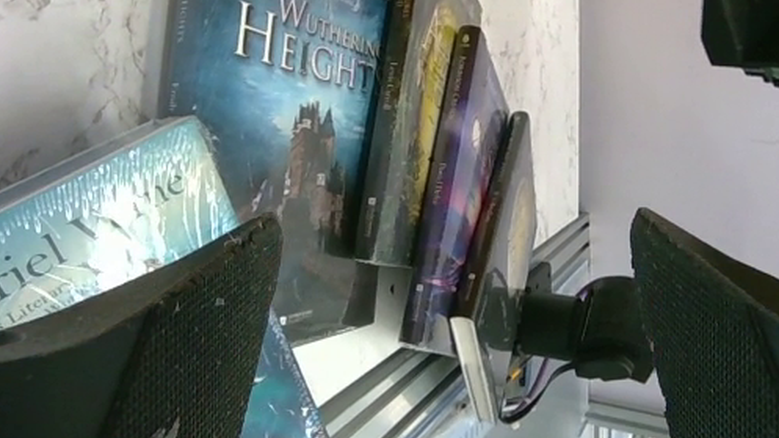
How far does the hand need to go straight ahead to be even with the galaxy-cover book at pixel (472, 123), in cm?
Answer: 19.6
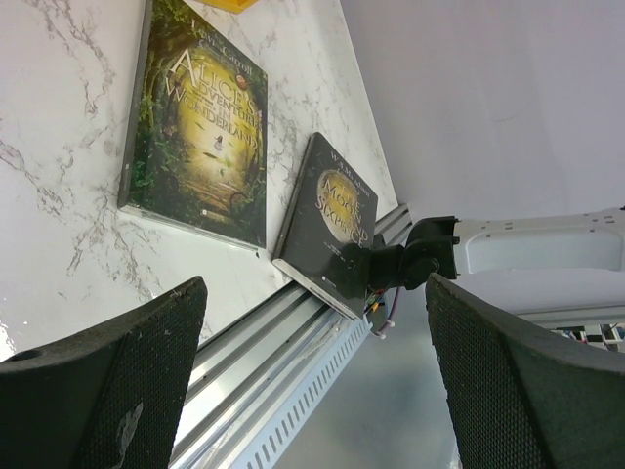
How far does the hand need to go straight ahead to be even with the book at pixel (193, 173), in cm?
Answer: 16.8
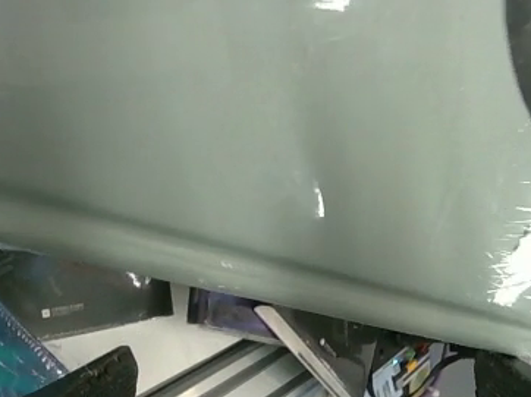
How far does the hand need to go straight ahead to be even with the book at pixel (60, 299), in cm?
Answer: 11.4
